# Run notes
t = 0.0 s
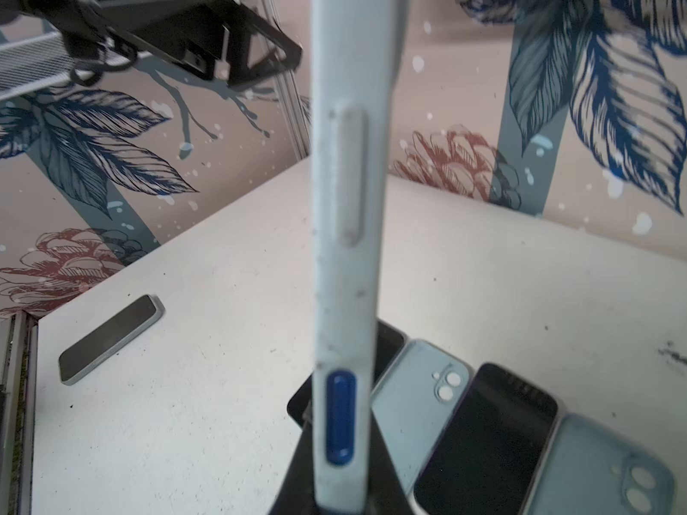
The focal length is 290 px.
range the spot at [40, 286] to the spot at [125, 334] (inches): 12
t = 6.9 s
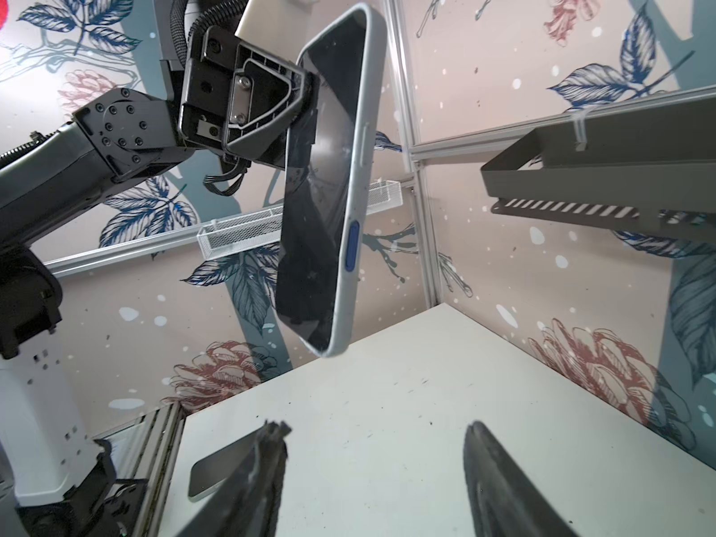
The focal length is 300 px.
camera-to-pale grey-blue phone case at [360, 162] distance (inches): 5
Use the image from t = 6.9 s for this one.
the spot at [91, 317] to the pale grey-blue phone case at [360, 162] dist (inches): 31
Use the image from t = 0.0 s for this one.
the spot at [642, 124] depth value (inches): 13
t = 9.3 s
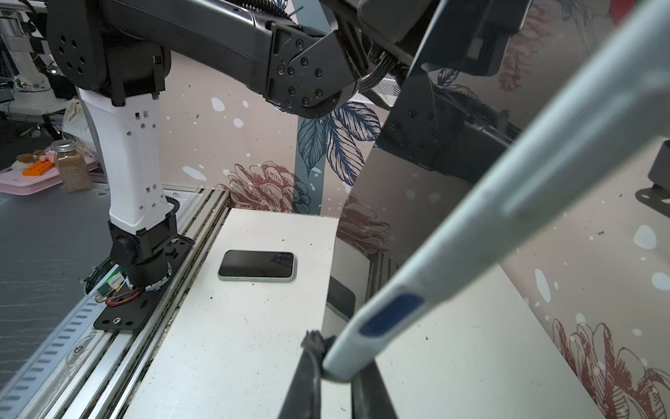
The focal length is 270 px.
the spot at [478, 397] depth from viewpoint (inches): 17
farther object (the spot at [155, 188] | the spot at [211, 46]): spot at [155, 188]
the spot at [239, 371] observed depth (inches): 16
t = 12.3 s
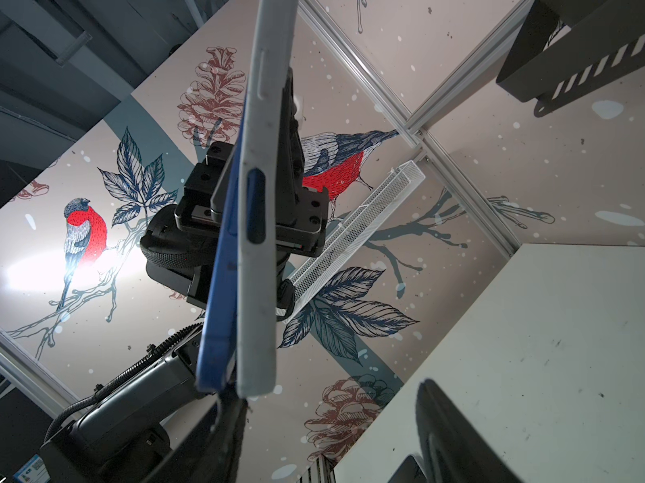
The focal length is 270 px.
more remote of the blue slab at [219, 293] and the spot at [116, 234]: spot at [116, 234]
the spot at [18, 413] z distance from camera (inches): 26
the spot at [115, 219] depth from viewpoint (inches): 26
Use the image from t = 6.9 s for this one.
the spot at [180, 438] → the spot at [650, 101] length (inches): 37
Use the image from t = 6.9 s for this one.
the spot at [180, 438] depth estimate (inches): 26
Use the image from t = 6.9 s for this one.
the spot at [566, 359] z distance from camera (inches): 22
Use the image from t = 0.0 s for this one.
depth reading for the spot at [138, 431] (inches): 14
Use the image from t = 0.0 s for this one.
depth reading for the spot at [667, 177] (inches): 14
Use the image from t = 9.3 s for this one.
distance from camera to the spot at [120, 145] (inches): 12
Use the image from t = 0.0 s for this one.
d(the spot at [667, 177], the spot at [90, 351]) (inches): 32
